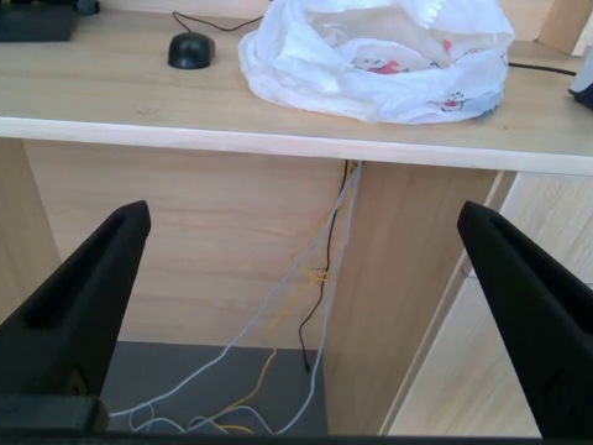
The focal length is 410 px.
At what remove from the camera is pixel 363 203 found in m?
0.82

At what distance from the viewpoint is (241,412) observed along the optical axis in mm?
1089

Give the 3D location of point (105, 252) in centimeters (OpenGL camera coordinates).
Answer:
(-4.9, -0.8, -10.0)

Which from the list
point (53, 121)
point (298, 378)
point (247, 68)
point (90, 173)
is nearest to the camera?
point (53, 121)

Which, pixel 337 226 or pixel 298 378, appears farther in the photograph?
pixel 298 378

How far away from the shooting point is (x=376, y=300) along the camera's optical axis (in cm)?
73.1

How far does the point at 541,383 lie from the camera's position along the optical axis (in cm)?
9.1

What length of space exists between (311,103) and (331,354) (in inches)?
32.67

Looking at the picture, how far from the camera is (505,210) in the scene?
0.41m

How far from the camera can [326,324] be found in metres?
1.13

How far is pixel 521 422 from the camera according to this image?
63.0 centimetres

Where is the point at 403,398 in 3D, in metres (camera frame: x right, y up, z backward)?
(0.154, -0.257, -0.589)

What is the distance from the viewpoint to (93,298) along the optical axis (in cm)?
8.6

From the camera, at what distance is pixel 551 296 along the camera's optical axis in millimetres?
96

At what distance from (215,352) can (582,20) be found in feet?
3.70

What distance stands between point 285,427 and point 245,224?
0.57 meters

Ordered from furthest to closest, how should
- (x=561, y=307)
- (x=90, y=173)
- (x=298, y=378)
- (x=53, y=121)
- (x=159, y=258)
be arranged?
(x=298, y=378)
(x=159, y=258)
(x=90, y=173)
(x=53, y=121)
(x=561, y=307)

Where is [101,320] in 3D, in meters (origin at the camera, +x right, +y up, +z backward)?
(-0.045, -0.023, -0.090)

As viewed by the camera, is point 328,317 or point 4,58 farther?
point 328,317

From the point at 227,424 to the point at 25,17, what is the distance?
3.307ft

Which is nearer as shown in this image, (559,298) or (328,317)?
(559,298)

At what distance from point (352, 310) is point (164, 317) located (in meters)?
0.60

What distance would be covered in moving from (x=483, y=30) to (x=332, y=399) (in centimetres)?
88.8
